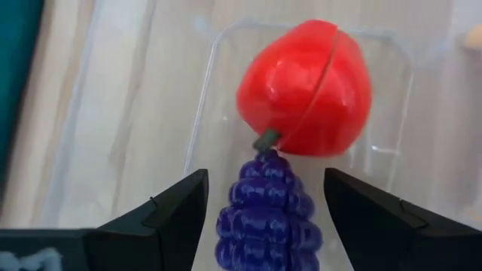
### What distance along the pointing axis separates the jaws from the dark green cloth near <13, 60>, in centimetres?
Roughly 10.9 centimetres

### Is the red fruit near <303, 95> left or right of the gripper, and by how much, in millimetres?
Right: 14 millimetres

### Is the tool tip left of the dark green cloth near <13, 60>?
No

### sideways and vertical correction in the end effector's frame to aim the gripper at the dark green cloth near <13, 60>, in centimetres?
Left: 19.5 centimetres and up: 4.5 centimetres

